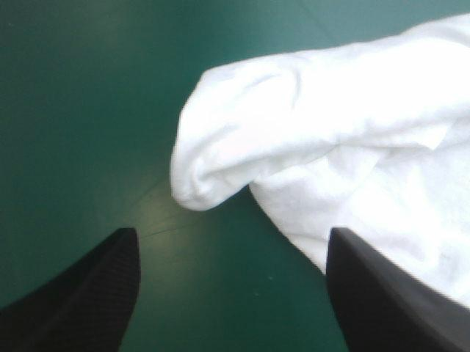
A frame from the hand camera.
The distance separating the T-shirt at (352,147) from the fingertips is 0.094 m.
